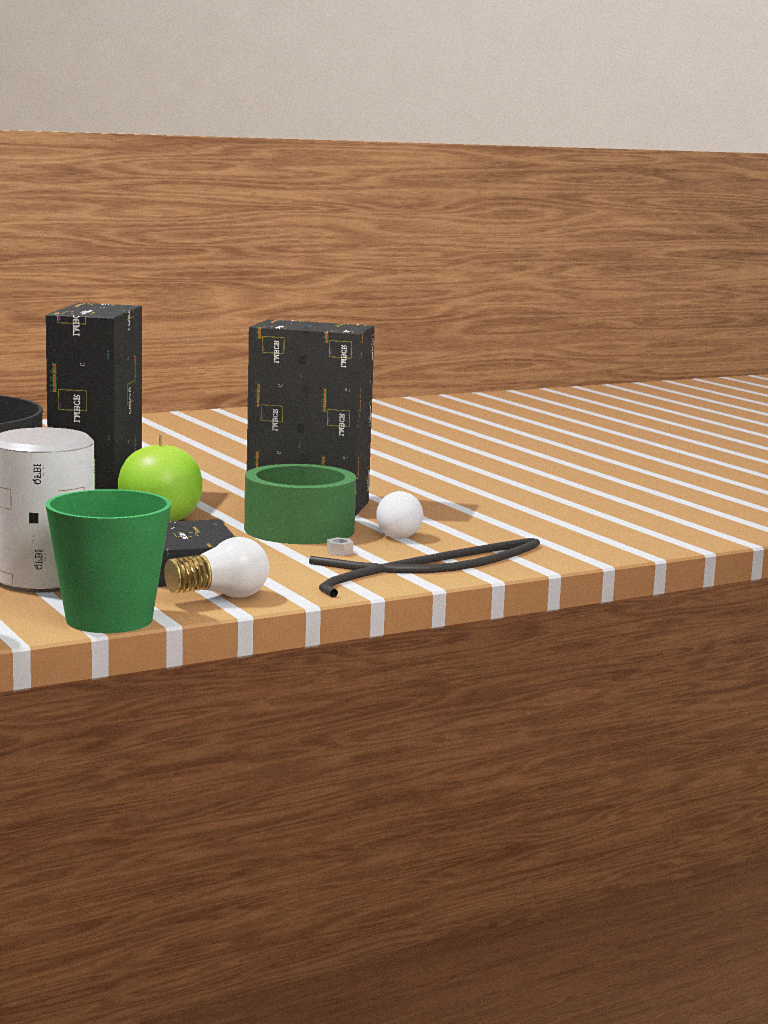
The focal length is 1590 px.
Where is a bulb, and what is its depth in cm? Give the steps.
Pixel: (221, 569)
Opposite edges: (165, 567), (268, 567)
Size in the image = 268 − 165 = 103 px
True size ≈ 7.4 cm
Distance from the camera = focal length × true size ÷ size in the image = 1590 × 7.4 ÷ 103 = 114.2 cm
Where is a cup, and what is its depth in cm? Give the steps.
Pixel: (108, 556)
Opposite edges: (55, 561), (161, 561)
Size in the image = 161 − 55 = 106 px
True size ≈ 7.1 cm
Distance from the camera = focal length × true size ÷ size in the image = 1590 × 7.1 ÷ 106 = 106.5 cm
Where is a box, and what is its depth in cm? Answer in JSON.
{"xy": [97, 380], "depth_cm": 135.9}
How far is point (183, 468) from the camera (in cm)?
134.2
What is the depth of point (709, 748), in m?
2.482
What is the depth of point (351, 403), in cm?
138.8
